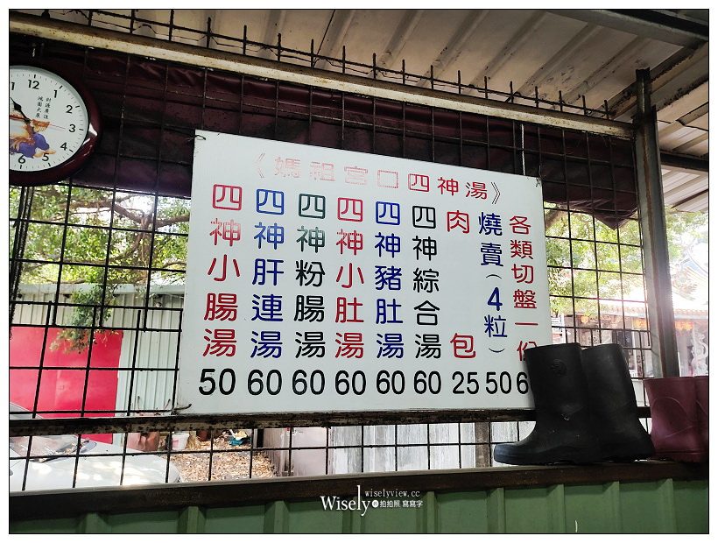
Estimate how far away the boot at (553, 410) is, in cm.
151.0
